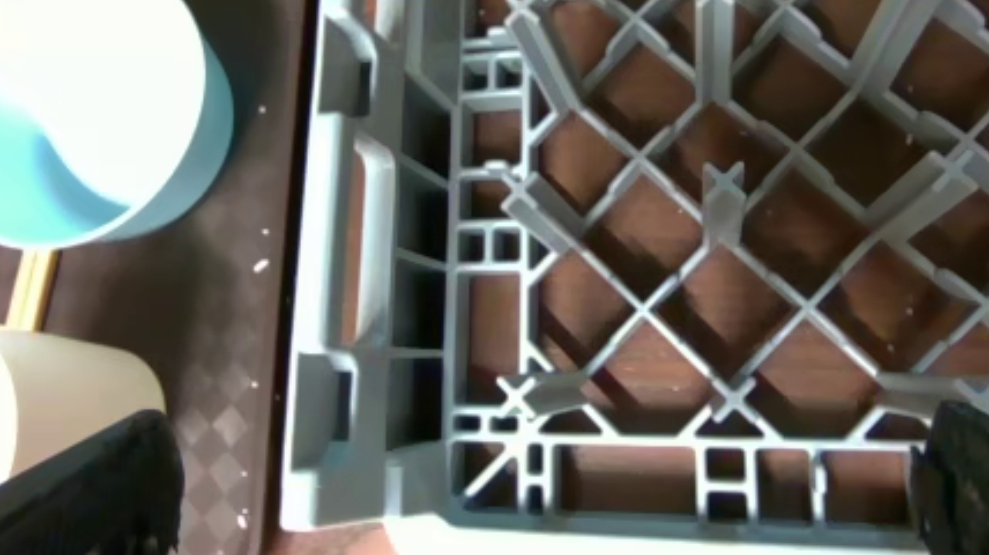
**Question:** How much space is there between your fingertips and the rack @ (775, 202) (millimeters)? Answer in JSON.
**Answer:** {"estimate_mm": 198}

